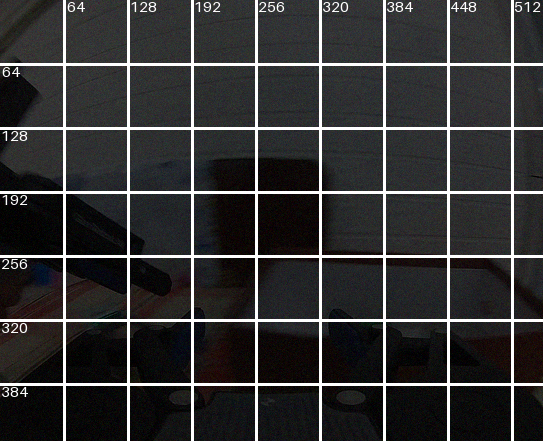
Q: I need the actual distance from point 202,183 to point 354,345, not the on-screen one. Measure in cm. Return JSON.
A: {"answer_cm": 43.0}
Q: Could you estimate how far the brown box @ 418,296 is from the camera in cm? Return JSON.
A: {"answer_cm": 29.8}
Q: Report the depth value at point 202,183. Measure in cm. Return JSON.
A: {"answer_cm": 48.5}
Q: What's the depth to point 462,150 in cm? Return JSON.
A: {"answer_cm": 45.3}
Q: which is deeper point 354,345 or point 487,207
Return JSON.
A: {"answer": "point 487,207"}
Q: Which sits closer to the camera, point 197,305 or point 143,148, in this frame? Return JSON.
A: {"answer": "point 197,305"}
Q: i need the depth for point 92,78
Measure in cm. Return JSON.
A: {"answer_cm": 50.6}
